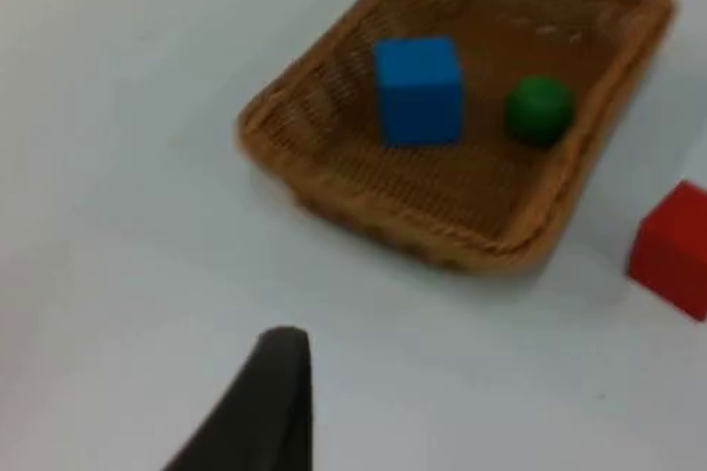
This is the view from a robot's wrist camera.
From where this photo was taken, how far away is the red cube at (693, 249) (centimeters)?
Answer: 46.5 centimeters
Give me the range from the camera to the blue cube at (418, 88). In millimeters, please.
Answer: 530 millimeters
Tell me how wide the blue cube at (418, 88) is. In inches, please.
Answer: 2.1 inches
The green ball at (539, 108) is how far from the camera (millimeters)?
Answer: 549 millimeters
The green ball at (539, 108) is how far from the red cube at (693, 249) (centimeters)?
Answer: 13.1 centimeters
